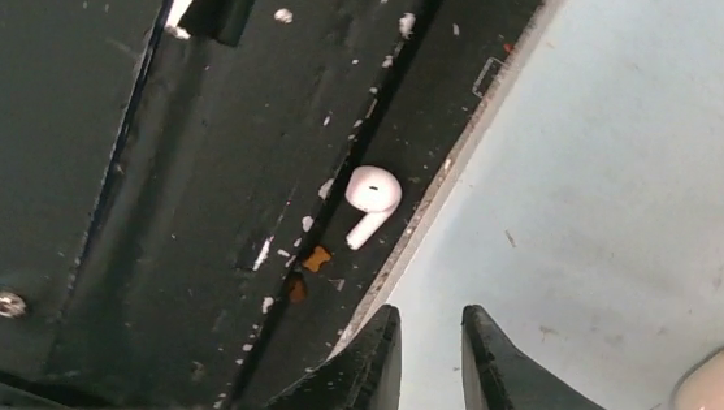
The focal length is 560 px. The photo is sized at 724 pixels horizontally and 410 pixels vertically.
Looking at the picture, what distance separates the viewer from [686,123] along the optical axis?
161 mm

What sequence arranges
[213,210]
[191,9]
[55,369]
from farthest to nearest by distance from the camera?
[55,369], [213,210], [191,9]

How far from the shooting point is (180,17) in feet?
0.53

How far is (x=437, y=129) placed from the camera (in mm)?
181

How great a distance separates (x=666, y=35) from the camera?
0.15 meters

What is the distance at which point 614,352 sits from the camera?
0.627ft

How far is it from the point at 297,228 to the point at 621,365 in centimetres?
12.7

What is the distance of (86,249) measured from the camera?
0.616ft

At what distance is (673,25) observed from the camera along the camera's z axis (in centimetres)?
15.2

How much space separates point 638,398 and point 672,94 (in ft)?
0.38

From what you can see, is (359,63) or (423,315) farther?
(423,315)

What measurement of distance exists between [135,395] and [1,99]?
0.11 m

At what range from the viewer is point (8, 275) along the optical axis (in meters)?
0.19

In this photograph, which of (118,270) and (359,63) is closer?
(359,63)

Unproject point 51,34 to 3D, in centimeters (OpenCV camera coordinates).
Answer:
(-8.2, -4.5, 16.3)

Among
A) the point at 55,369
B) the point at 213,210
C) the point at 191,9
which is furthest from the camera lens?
the point at 55,369

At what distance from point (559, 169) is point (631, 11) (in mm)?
49

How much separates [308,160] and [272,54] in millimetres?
32

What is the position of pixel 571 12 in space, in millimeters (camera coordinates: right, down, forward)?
(58, -54, 154)

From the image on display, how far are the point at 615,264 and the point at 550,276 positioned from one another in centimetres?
2.2

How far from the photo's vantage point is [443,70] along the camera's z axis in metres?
0.17

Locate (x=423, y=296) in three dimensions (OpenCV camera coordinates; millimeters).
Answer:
(21, 31, 190)

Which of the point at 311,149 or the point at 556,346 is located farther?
the point at 556,346
